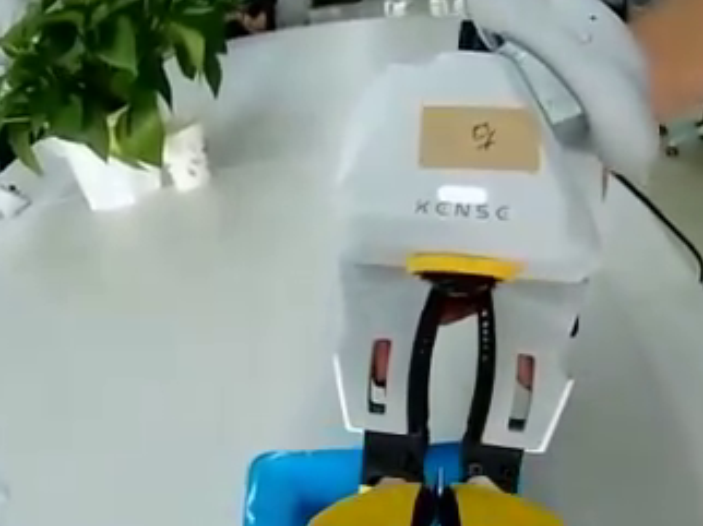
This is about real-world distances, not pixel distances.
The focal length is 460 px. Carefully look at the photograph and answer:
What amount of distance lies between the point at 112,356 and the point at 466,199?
13.84 inches

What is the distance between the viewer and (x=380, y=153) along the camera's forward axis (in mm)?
101

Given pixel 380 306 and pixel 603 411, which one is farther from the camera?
pixel 603 411

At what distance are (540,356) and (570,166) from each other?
7.5cm

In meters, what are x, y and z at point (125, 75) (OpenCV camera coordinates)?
(-0.246, -0.195, 0.419)

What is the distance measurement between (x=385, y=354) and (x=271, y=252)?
28.2 cm

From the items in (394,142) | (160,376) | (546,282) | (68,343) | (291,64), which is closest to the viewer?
(394,142)

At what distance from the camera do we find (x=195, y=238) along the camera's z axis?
46.4 centimetres

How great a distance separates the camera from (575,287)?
14.0 centimetres

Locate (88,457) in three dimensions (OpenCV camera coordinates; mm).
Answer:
(-194, 133, 270)

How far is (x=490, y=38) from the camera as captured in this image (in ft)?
0.359

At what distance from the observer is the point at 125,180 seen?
538 millimetres

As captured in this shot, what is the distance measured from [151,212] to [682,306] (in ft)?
1.848

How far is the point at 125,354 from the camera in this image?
0.346m

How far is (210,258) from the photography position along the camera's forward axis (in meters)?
0.433

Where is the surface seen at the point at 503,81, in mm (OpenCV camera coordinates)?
(33, -42, 96)

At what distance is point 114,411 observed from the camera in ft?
0.988

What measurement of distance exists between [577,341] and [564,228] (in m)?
0.238

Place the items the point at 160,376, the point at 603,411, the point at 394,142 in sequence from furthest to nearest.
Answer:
the point at 160,376, the point at 603,411, the point at 394,142

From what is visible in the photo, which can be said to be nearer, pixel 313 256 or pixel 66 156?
pixel 313 256

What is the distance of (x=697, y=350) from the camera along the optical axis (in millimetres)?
262

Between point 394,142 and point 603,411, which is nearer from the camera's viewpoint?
point 394,142

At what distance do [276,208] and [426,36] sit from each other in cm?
90.9
